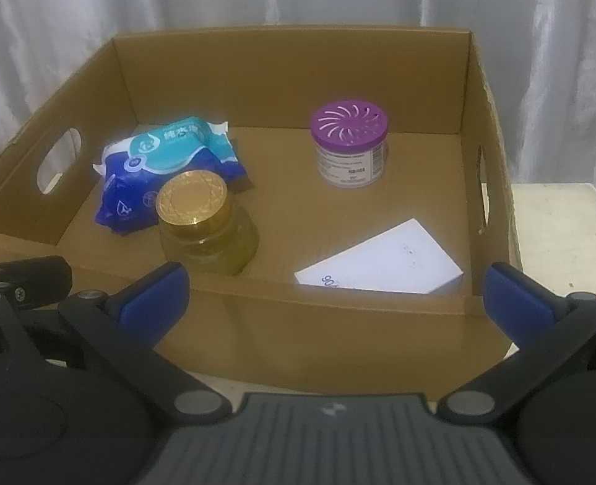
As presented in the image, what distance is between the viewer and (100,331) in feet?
0.265

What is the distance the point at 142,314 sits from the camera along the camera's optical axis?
0.351 ft

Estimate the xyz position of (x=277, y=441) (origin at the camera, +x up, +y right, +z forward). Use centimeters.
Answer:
(-2.5, -0.3, 5.4)

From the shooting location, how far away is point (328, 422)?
57 millimetres

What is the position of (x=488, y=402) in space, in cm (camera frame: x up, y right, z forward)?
(-2.4, 2.6, 6.0)

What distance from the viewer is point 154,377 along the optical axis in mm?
69

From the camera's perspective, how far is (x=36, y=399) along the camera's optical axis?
0.057 meters

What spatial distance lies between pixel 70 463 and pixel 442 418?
1.94 inches

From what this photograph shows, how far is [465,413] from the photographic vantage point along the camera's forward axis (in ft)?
0.190

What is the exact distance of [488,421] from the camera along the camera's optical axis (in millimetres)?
56

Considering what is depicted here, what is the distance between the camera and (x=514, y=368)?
0.068 meters

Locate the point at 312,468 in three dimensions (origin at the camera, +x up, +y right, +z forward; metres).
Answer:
(-0.027, 0.001, 0.051)

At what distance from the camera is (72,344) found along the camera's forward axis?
86mm
